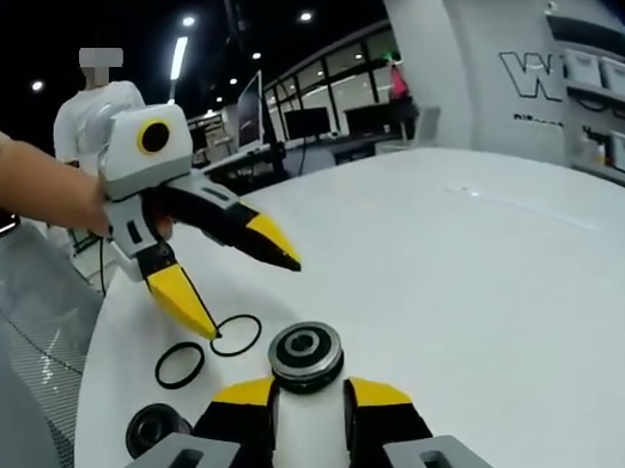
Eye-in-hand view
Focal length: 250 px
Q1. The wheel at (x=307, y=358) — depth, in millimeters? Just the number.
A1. 121

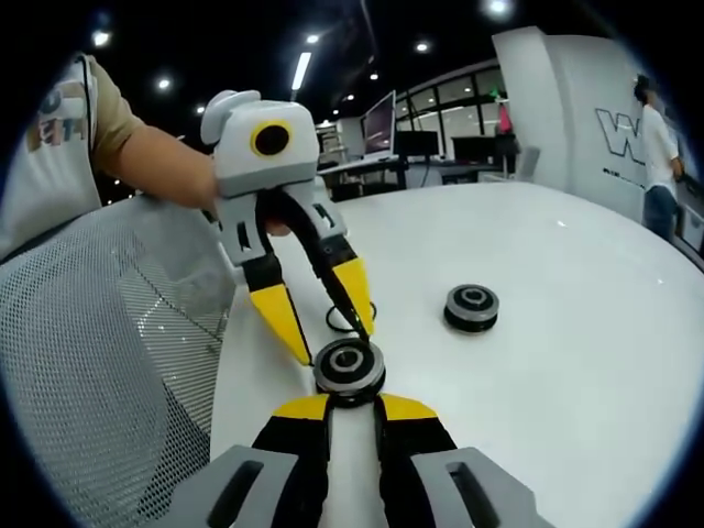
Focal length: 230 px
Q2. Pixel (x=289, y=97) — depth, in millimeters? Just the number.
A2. 3053

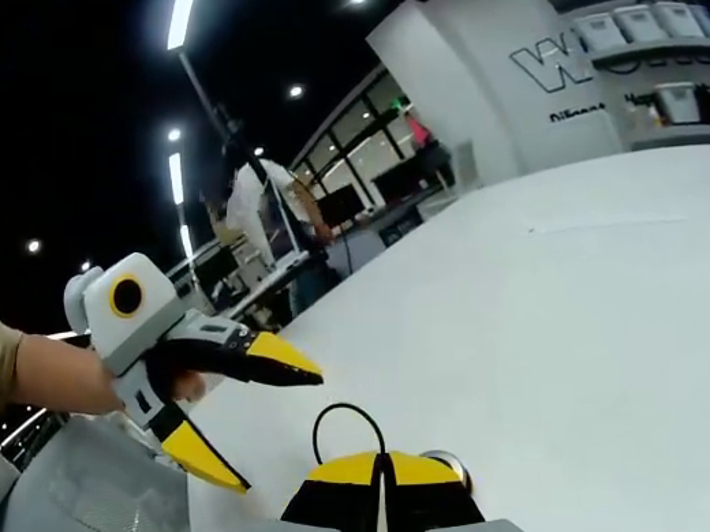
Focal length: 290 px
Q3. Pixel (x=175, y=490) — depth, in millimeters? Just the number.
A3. 222

